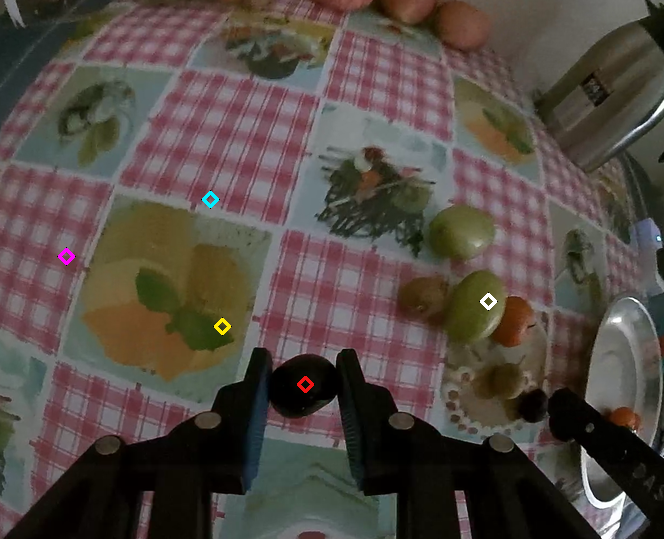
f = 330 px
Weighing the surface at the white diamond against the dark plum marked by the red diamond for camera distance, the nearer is the dark plum marked by the red diamond.
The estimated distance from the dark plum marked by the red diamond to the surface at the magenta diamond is 18.5 centimetres.
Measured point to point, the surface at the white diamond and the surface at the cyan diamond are 19.5 centimetres apart.
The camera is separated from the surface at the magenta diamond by 17.0 centimetres.
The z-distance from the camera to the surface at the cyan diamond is 20.8 centimetres.
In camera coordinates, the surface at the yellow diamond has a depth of 18.8 centimetres.
